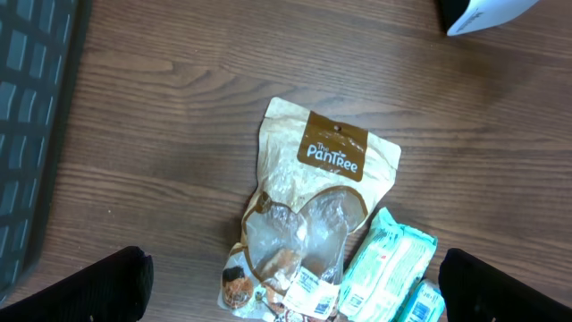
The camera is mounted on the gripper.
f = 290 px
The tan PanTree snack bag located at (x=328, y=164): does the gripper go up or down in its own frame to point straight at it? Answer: Down.
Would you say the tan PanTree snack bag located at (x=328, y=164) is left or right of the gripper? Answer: Right.
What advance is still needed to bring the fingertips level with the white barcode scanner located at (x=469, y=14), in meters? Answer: 0.254 m.
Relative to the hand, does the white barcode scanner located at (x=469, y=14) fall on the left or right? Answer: Right.
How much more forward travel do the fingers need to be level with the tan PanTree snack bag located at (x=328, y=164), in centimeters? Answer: 18.5 cm.
